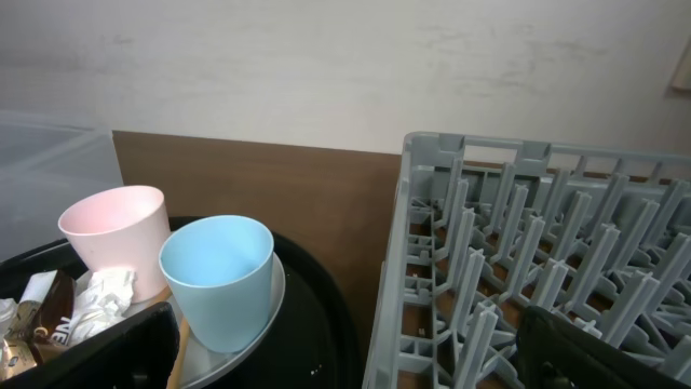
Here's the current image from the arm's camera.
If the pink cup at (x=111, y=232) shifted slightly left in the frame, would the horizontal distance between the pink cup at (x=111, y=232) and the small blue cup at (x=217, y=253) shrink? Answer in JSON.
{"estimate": "no"}
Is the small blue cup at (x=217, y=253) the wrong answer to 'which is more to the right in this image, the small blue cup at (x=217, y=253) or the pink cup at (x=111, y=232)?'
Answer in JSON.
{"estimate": "no"}
